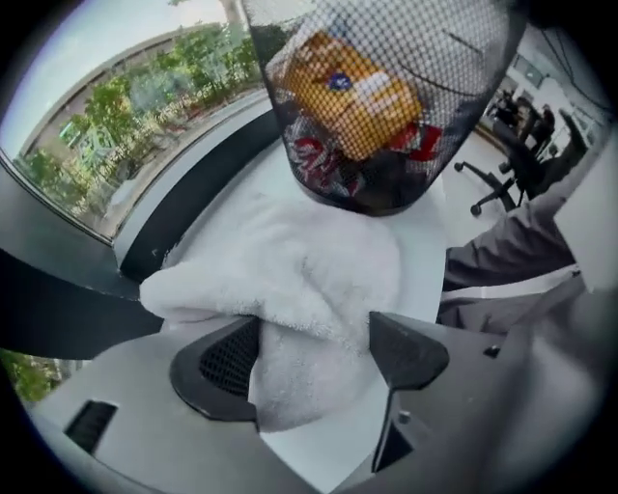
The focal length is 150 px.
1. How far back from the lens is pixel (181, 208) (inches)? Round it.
6
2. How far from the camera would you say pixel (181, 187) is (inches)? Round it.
5
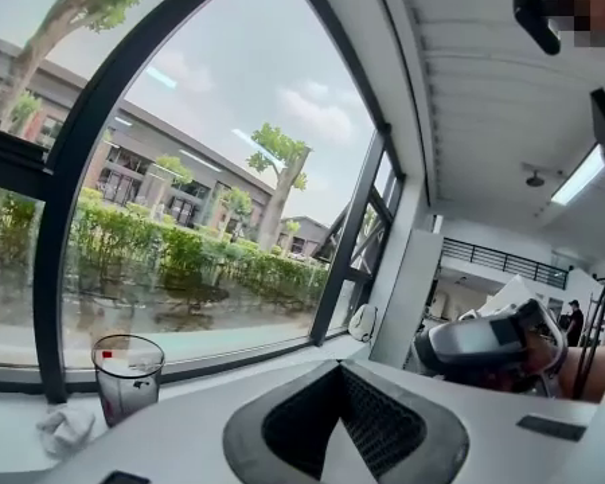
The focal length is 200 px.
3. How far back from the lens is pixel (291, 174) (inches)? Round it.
42
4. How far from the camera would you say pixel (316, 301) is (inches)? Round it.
59
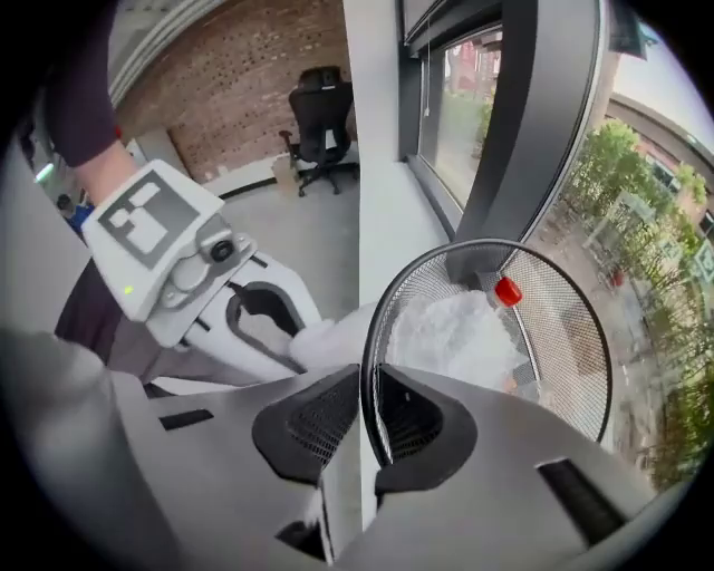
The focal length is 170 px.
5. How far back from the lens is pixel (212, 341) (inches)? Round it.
3
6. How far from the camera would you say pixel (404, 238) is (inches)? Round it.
20
